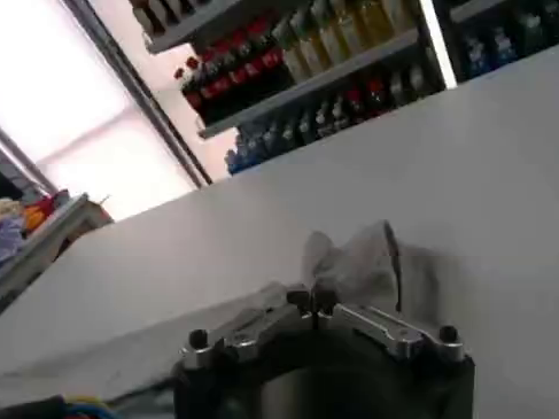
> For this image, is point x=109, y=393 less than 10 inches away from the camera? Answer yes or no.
No
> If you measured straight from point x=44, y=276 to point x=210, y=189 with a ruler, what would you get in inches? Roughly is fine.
17 inches
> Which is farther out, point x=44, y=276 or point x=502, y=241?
Point x=44, y=276
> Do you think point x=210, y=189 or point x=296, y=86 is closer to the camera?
Point x=210, y=189
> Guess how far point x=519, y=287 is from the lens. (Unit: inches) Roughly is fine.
9 inches
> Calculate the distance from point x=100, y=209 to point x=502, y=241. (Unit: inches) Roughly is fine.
117 inches
